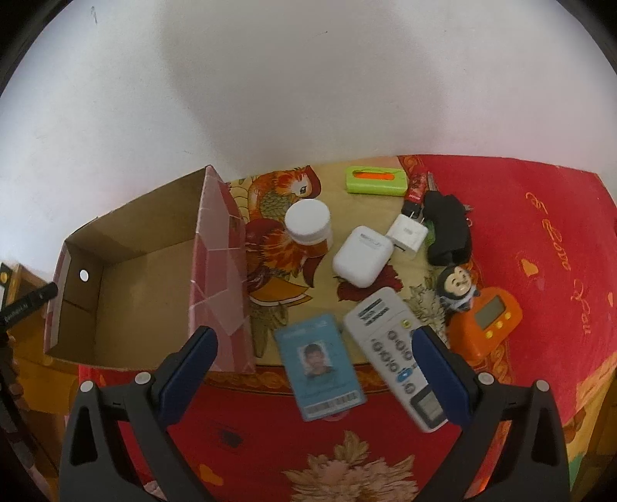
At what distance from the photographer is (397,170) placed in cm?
22.5

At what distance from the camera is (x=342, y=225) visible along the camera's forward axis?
221 mm

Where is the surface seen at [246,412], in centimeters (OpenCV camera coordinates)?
(-5.2, 12.5, 15.8)

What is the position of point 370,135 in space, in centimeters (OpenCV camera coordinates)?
(6.5, -13.4, 22.9)

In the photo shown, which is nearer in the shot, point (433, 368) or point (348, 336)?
point (433, 368)

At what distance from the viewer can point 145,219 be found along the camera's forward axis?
201mm

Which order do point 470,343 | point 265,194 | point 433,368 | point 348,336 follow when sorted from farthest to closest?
point 265,194, point 348,336, point 470,343, point 433,368

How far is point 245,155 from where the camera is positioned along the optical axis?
0.243m

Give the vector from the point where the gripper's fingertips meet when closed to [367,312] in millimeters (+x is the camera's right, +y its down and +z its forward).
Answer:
(41, 5, 42)

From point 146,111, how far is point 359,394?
331mm

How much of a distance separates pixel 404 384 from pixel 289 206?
0.197 metres

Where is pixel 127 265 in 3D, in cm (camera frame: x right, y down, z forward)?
(-24.4, 1.1, 24.5)

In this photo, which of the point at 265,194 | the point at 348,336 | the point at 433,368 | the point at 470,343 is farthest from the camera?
the point at 265,194

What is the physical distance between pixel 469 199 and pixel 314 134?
184 millimetres

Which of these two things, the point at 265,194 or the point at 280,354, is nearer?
the point at 280,354

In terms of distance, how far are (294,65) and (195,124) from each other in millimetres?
118

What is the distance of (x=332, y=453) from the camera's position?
0.133 meters

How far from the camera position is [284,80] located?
16.8 cm

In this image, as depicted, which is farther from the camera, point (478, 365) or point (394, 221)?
point (394, 221)

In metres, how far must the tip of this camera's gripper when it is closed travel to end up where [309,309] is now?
0.061

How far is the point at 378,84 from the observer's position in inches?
6.77

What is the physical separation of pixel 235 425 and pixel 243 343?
7.8 cm

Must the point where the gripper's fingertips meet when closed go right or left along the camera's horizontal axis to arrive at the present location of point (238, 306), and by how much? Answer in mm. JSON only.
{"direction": "left", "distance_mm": 56}

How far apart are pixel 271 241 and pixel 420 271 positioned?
140 mm

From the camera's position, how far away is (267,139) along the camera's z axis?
227 millimetres

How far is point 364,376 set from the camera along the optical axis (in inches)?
6.28

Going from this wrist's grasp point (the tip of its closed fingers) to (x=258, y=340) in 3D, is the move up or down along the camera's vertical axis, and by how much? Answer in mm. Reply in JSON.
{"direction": "down", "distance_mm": 31}
